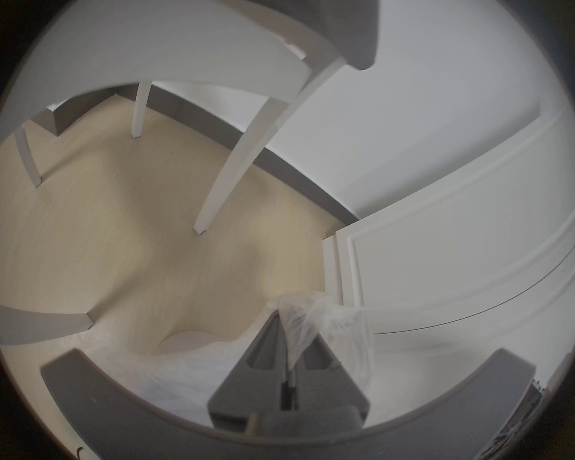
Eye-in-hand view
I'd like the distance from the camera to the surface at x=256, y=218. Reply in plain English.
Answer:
Around 504 mm.
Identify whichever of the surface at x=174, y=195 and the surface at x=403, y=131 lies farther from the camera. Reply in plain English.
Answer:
That's the surface at x=403, y=131.
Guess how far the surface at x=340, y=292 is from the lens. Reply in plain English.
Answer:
About 527 mm from the camera.
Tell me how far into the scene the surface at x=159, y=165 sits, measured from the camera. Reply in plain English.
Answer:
Its depth is about 337 mm.
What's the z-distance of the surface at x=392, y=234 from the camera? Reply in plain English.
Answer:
Depth: 440 mm.
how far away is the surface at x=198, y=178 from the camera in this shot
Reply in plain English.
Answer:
I'd say 411 mm.
